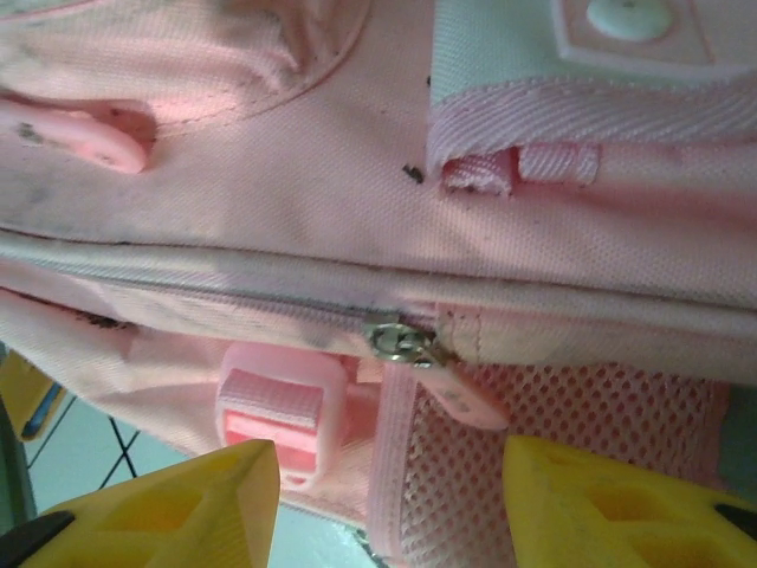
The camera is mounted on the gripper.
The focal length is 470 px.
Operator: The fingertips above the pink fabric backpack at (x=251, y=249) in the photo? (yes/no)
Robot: No.
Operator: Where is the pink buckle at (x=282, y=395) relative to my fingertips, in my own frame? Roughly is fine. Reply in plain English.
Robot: The move is 1 inch to the left, 0 inches up and 1 inch forward.
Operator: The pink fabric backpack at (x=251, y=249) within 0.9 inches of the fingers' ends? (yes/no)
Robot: no
